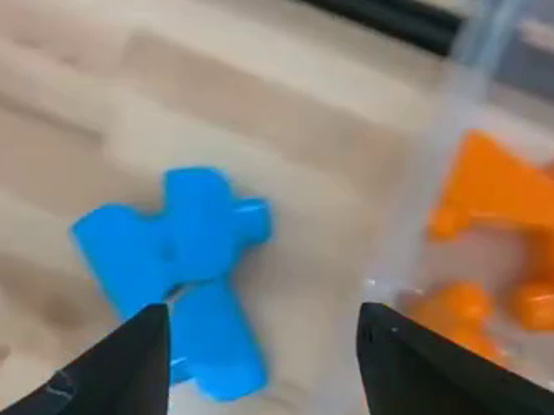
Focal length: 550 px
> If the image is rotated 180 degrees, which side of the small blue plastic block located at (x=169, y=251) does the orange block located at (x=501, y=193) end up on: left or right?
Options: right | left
left
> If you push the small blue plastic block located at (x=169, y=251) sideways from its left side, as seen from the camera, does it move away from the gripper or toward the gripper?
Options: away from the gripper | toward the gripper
toward the gripper
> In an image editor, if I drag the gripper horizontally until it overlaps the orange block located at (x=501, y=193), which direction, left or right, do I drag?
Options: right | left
right
